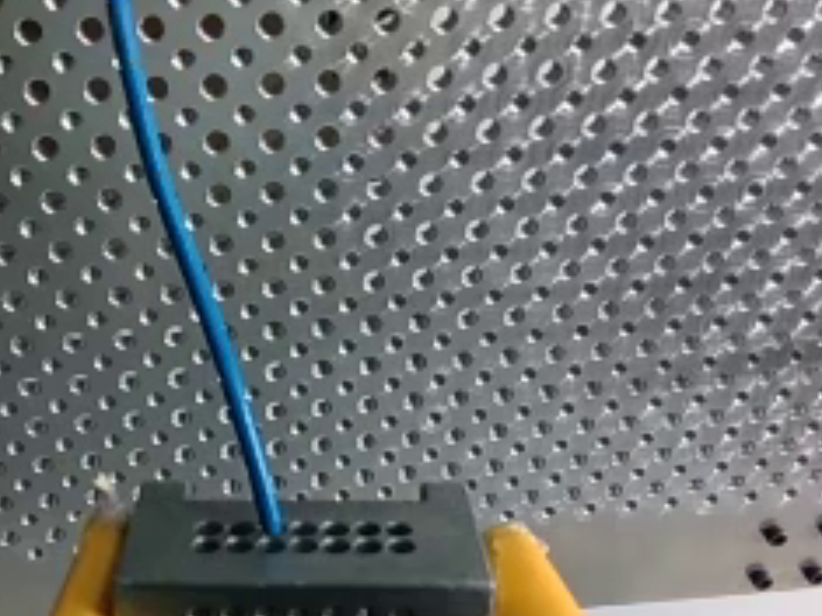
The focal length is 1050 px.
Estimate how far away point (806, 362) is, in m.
0.47
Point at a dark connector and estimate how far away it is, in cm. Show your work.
Position in the image: (299, 561)
Endpoints: (113, 573), (484, 573)
Span in pixels = 484 - 113 = 371 px
True span ≈ 4.1 cm
Distance from the camera = focal length · true span / span in pixels = 1050 · 4.1 / 371 = 11.6 cm
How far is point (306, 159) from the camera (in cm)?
39.0
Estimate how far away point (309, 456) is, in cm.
46.6
